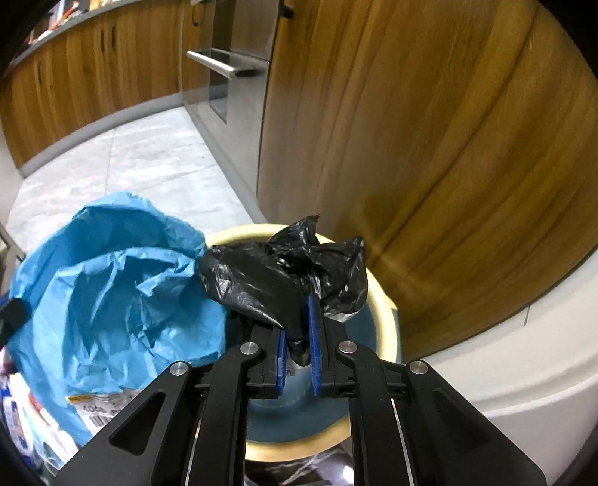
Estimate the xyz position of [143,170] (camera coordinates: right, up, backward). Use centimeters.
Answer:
(-58.7, 28.8, -68.6)

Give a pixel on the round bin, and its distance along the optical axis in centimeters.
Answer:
[378,299], 23.4 centimeters

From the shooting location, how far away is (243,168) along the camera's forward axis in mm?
524

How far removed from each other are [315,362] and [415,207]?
174 millimetres

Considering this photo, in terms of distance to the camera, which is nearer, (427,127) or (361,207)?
(427,127)

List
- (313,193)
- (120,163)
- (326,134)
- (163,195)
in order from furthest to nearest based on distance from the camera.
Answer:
1. (120,163)
2. (163,195)
3. (313,193)
4. (326,134)

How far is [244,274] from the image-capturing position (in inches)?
4.26

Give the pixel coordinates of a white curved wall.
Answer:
[523,359]

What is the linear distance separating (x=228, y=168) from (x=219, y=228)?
19.3 centimetres

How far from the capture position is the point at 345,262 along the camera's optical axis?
0.483 feet

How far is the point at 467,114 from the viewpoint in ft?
0.370

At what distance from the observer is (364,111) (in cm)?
19.2

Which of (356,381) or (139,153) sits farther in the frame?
(139,153)

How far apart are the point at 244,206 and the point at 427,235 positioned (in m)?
0.552

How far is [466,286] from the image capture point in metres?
0.166

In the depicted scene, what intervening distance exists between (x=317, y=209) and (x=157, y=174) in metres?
0.679

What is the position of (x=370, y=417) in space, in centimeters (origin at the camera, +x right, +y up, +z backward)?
(1.8, -4.4, -4.5)

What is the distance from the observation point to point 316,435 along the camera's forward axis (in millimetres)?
148

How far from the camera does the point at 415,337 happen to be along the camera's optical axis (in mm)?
242
